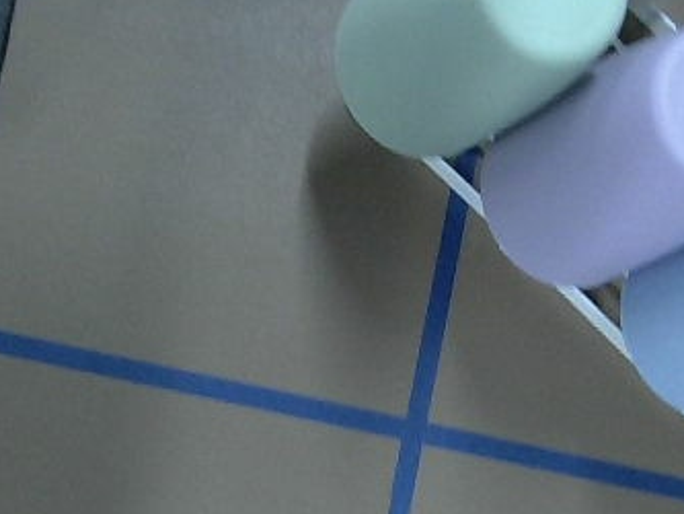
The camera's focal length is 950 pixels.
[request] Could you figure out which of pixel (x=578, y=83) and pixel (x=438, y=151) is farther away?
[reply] pixel (x=438, y=151)
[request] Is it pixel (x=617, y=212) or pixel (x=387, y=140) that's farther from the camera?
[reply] pixel (x=387, y=140)
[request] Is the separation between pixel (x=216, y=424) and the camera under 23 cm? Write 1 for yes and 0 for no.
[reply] 0
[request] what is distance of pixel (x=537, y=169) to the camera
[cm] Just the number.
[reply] 34.2
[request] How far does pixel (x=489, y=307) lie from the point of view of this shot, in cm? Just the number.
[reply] 44.2
